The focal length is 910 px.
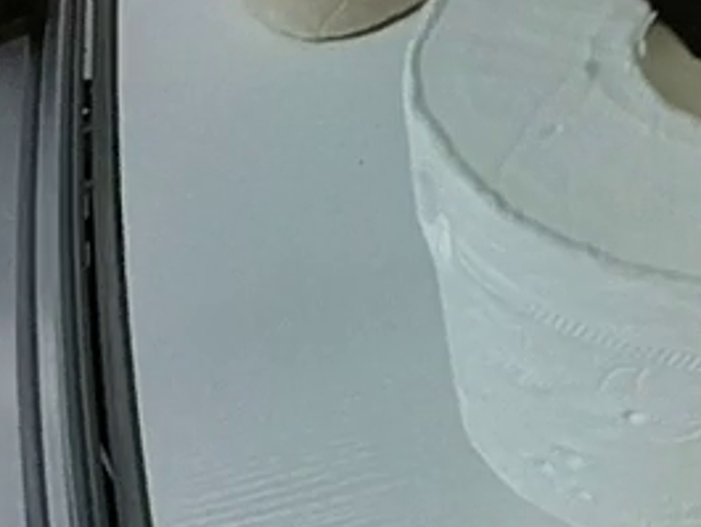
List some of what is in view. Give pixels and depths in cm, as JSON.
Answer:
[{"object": "metal rail", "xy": [25, 324], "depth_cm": 35.3}]

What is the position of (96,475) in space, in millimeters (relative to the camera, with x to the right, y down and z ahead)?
(-94, 76, 319)

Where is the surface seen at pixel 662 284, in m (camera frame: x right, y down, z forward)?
(0.045, 0.003, 0.127)

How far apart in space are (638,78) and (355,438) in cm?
18.4

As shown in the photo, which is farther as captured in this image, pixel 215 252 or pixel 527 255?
pixel 215 252

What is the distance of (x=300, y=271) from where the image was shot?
1.129 feet

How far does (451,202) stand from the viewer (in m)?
0.151

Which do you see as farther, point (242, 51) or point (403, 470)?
point (242, 51)

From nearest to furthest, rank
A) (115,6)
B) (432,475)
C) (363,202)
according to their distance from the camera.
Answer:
(432,475)
(363,202)
(115,6)

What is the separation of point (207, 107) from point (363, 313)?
0.134m

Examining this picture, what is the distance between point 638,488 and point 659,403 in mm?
43

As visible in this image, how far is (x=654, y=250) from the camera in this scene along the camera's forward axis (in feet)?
0.426

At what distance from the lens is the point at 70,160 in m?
0.397

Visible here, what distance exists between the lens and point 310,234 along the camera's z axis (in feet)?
1.155

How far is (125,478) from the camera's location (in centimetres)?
31.8

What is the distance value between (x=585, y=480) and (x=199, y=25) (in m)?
0.318

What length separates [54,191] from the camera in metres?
0.386

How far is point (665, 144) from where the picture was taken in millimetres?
142
